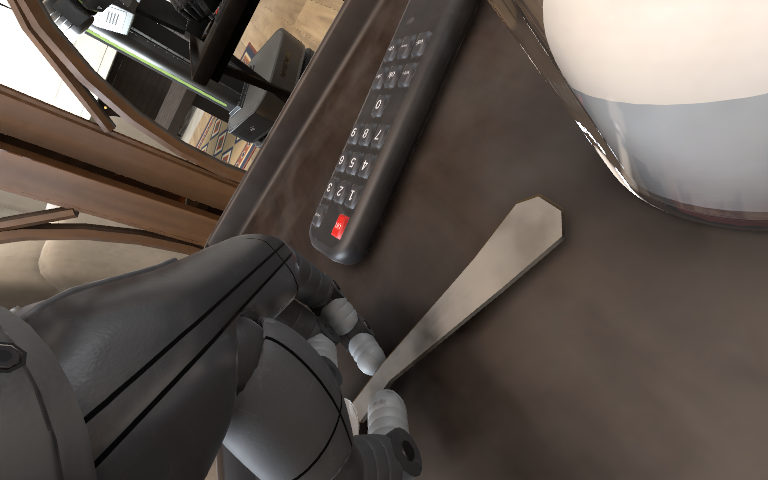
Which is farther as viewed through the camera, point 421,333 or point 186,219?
point 186,219

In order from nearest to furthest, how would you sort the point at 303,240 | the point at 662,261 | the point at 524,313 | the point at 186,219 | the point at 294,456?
the point at 294,456 < the point at 662,261 < the point at 524,313 < the point at 303,240 < the point at 186,219

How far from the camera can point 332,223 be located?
0.19 m

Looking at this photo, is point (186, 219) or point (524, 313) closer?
point (524, 313)

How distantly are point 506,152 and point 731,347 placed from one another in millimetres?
90

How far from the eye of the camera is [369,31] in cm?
26.3

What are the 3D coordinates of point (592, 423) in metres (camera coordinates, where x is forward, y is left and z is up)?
(0.095, -0.056, -0.049)

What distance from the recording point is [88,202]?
50.5 centimetres

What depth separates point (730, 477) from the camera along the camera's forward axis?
0.248 feet

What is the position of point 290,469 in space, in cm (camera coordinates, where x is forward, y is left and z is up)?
(7.3, 1.9, -4.7)

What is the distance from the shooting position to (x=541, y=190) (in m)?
0.13

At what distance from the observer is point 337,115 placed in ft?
0.85

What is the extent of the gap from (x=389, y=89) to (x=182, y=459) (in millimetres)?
177

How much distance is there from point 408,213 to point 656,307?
0.10m

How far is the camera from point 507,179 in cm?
13.8

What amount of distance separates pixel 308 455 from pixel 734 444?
9.1 centimetres

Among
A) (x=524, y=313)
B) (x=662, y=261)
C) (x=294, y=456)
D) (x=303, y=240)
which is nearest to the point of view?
(x=294, y=456)

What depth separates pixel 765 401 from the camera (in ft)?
0.25

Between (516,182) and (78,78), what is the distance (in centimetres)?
56.0

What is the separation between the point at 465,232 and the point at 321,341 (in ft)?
0.23

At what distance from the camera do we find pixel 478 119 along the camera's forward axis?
0.520 feet

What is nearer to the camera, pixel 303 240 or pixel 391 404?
pixel 391 404

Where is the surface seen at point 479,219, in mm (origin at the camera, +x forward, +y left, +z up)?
(142, -38, 8)
